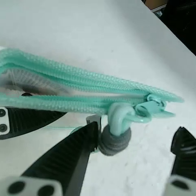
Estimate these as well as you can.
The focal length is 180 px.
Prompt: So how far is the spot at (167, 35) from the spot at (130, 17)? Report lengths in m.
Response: 0.107

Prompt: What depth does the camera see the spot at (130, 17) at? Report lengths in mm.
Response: 472

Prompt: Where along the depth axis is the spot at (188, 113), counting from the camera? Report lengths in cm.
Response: 39.2

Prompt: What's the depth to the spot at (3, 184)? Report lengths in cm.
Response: 7.5

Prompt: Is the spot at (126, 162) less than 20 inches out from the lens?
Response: yes

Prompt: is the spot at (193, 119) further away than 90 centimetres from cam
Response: no

